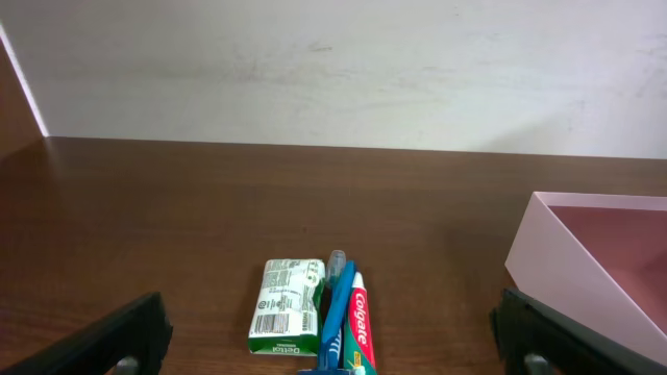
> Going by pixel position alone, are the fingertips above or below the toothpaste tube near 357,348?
above
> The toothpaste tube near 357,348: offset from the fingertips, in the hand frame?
right 1.7 cm, down 14.4 cm, forward 10.2 cm
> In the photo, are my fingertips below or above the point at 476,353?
above
